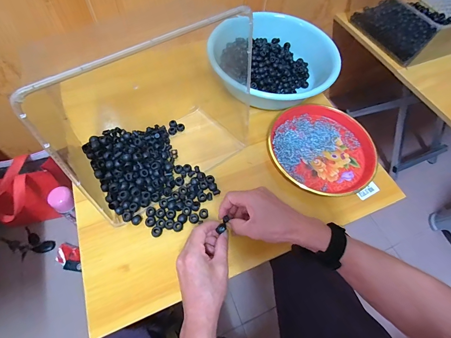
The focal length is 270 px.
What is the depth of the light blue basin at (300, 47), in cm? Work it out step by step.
Opposite edges: (209, 61), (341, 61)
True size: about 33.1 cm
Size in pixels = 341 - 209 = 132 px
Depth = focal length * true size / size in pixels = 270 * 33.1 / 132 = 67.7 cm
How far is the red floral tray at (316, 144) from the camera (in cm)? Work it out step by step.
Opposite edges: (269, 151), (376, 151)
True size: about 23.5 cm
Size in pixels = 376 - 269 = 107 px
Depth = focal length * true size / size in pixels = 270 * 23.5 / 107 = 59.3 cm
